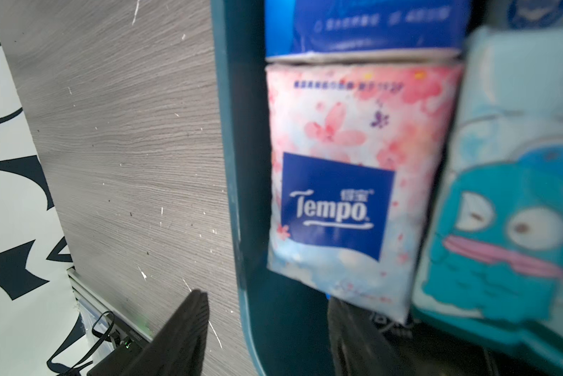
From the tips of the fingers, how far is it to the blue packet at (368, 0), in m? No need to be exact.
Answer:
0.10 m
From the wrist camera view, how far is the light teal packet at (534, 189) from the fingertips, in m? No need to be exact.
Answer:
0.08 m
What lateral and vertical jog brings the TCP onto the line toward the pink-white packet at (342, 178), in m? No need to be exact.
Answer:
Right 0.02 m and up 0.05 m
